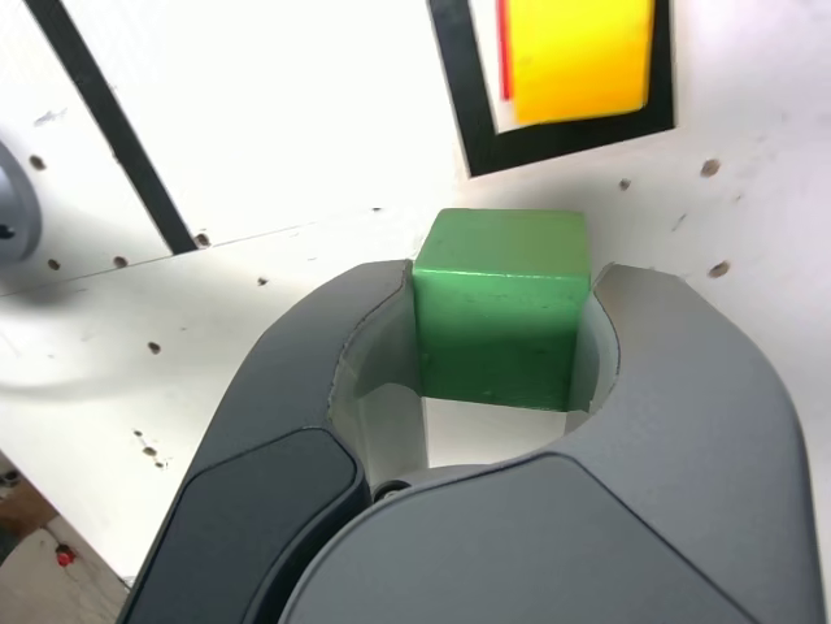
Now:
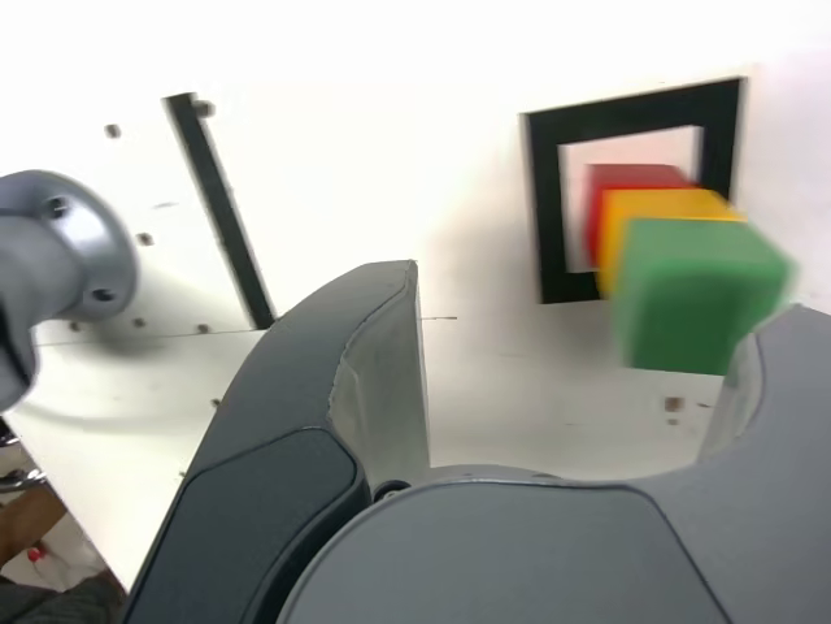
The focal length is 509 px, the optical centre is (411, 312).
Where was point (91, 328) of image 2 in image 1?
[4, 277]
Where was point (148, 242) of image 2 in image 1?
[40, 166]
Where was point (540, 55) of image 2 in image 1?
out of view
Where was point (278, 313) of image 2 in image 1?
[194, 233]
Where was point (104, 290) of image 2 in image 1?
[3, 227]
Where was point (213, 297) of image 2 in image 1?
[122, 222]
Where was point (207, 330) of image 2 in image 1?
[124, 263]
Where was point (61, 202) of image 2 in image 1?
out of view
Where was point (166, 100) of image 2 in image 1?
out of view
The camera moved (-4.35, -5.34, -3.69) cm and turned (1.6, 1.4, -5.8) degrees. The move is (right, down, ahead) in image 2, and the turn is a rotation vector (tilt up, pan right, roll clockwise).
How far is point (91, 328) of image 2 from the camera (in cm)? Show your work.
In image 1: (4, 277)
Lens distortion: small
With the camera's turn undone = (4, 277) rotated by (-1.6, -1.4, 5.8) degrees = (-11, 248)
Shift in x = -11 - 91 = -102 px
Pixels from centre = -11 - 411 = -422 px
Depth = (focal length * move right - pixels from centre * move ahead) / shift = (509 * (-4.35) - (-422) * (-3.69)) / (-102) = (-2214.15 - 1557.18) / (-102) = -3771.33 / (-102) = 37.0 cm
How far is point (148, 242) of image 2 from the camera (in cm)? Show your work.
In image 1: (40, 166)
Lens distortion: small
With the camera's turn undone = (40, 166) rotated by (-1.6, -1.4, 5.8) degrees = (40, 141)
Shift in x = 40 - 148 = -108 px
Pixels from centre = 40 - 411 = -371 px
Depth = (focal length * move right - pixels from centre * move ahead) / shift = (509 * (-4.35) - (-371) * (-3.69)) / (-108) = (-2214.15 - 1368.99) / (-108) = -3583.14 / (-108) = 33.2 cm
